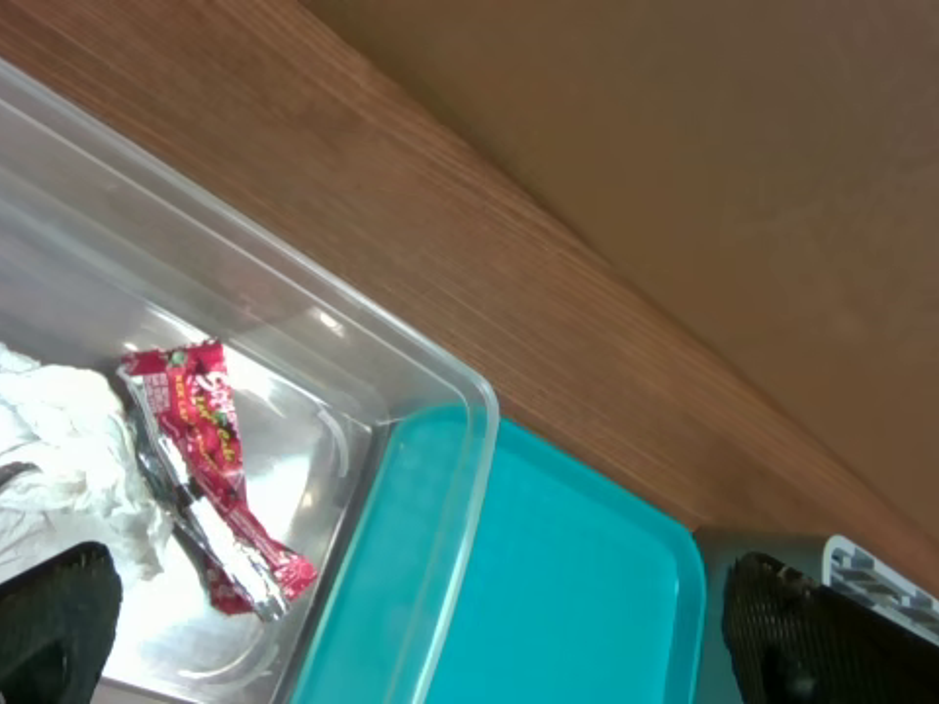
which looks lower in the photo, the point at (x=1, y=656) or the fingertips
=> The point at (x=1, y=656).
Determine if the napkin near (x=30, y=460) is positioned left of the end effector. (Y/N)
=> Y.
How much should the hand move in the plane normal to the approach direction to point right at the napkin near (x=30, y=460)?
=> Left by 16.5 cm, down by 8.5 cm.
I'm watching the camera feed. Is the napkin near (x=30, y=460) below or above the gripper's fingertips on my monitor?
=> Above.
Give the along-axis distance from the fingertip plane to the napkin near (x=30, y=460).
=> 14.7 cm.
